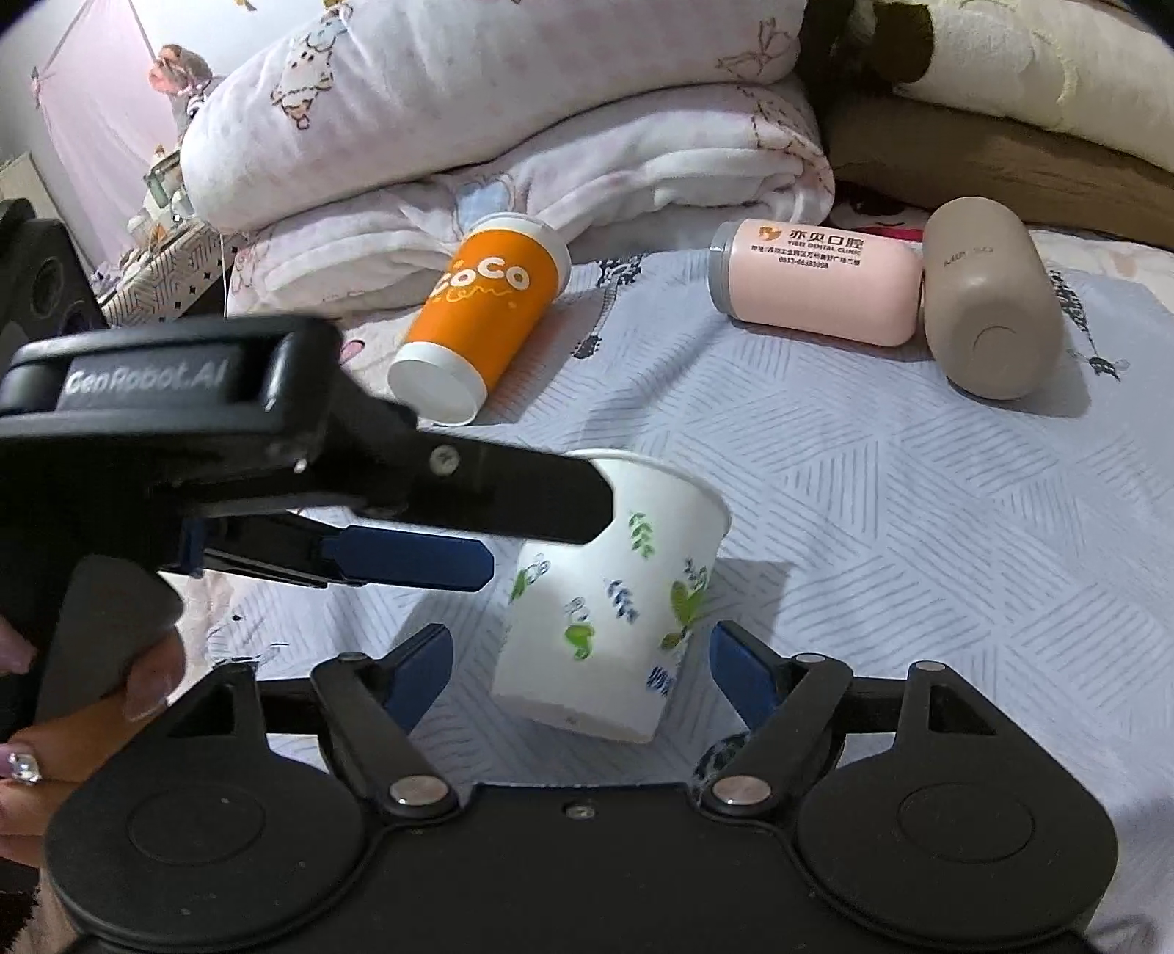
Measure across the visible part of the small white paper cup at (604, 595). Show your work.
Actual size: about 7.5 cm
Edges: (559, 727), (653, 458)
Size in pixels = sqrt((653 - 559)^2 + (727 - 458)^2) = 285 px
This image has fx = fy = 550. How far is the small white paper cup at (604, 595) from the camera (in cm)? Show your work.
Depth = focal length * actual size / size in pixels = 550 * 7.5 / 285 = 14.5 cm
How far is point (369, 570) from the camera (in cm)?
17.4
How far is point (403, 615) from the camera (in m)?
0.237
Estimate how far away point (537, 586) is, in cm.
14.1
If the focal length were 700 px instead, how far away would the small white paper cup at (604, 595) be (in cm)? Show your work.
Depth = focal length * actual size / size in pixels = 700 * 7.5 / 285 = 18.4 cm
